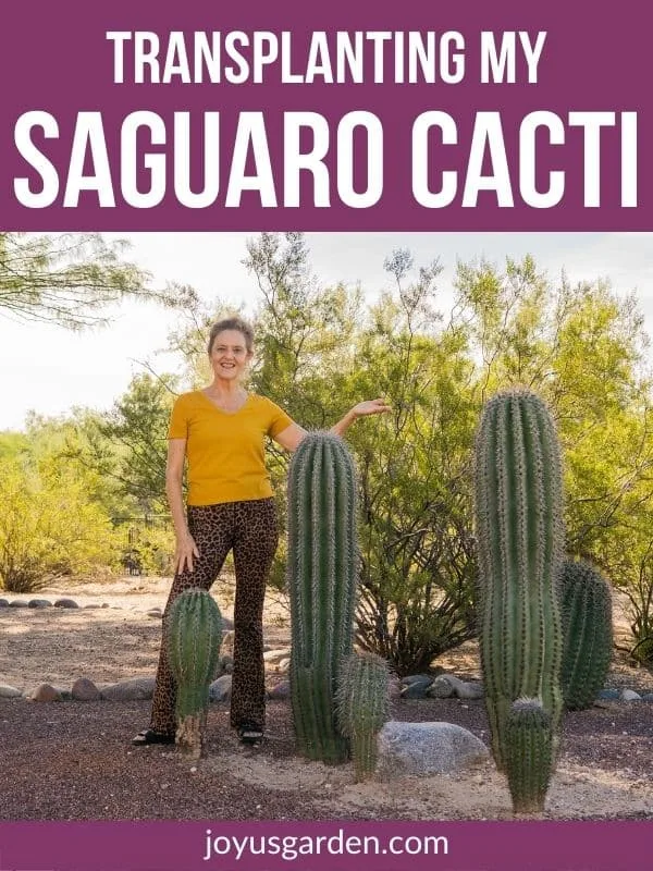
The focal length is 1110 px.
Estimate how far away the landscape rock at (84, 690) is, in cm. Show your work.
Endpoints: (70, 692), (100, 692)
True size ~ 19.4 cm
Size in the image = 100 - 70 = 30 px
Depth = focal length * true size / size in the image = 1110 * 19.4 / 30 = 717.8 cm
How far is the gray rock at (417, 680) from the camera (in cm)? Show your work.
Endpoints: (401, 681), (433, 678)
True size ~ 21.7 cm
Size in the image = sqrt((433 - 401)**2 + (681 - 678)**2) = 32 px
Depth = focal length * true size / size in the image = 1110 * 21.7 / 32 = 752.7 cm
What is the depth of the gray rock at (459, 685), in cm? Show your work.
Endpoints: (428, 688), (483, 691)
True size ~ 35.8 cm
Size in the image = sqrt((483 - 428)**2 + (691 - 688)**2) = 55 px
Depth = focal length * true size / size in the image = 1110 * 35.8 / 55 = 722.5 cm
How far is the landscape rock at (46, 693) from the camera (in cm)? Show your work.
Endpoints: (30, 695), (62, 695)
True size ~ 21.3 cm
Size in the image = 62 - 30 = 32 px
Depth = focal length * true size / size in the image = 1110 * 21.3 / 32 = 738.8 cm
